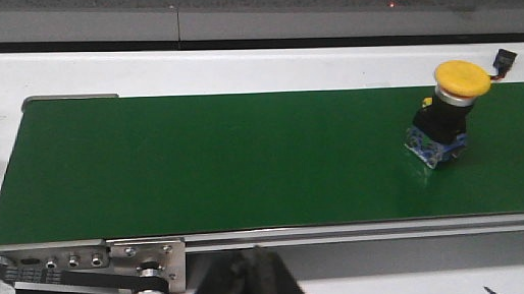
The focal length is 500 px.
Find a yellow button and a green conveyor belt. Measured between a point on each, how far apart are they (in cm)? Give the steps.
Yellow button: at (461, 77), depth ~ 34.6 cm
Green conveyor belt: at (105, 168), depth ~ 37.5 cm
Difference across the image ~ 26.1 cm
Depth difference = 37.5 - 34.6 = 2.9 cm
Straight-line distance = sqrt(difference across the image**2 + depth difference**2) = sqrt(26.1**2 + 2.9**2) = 26.3 cm
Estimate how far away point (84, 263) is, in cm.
33.4
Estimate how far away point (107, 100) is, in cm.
42.7
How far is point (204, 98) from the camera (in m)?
0.436
